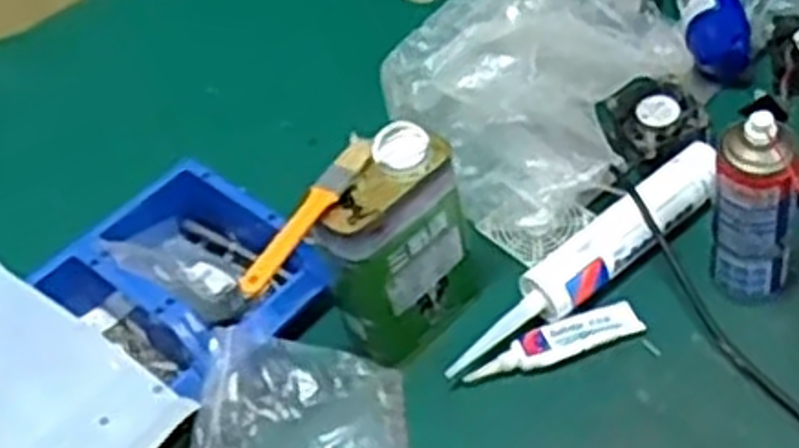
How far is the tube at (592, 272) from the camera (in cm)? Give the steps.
Edges: (444, 373), (716, 157)
Real size across the view ~ 29.7 cm
Apparent size = sqrt((716 - 444)**2 + (373 - 157)**2) = 347 px
Focal length ~ 1150 px
Depth = focal length * real size / apparent size = 1150 * 29.7 / 347 = 98.4 cm
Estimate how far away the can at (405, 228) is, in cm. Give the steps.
Edges: (355, 137), (399, 364)
Real size across the view ~ 18.4 cm
Apparent size = sqrt((399 - 355)**2 + (364 - 137)**2) = 231 px
Depth = focal length * real size / apparent size = 1150 * 18.4 / 231 = 91.6 cm
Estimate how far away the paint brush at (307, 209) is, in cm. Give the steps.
Edges: (368, 138), (243, 297)
Real size across the view ~ 14.8 cm
Apparent size = sqrt((368 - 243)**2 + (297 - 138)**2) = 202 px
Depth = focal length * real size / apparent size = 1150 * 14.8 / 202 = 84.3 cm
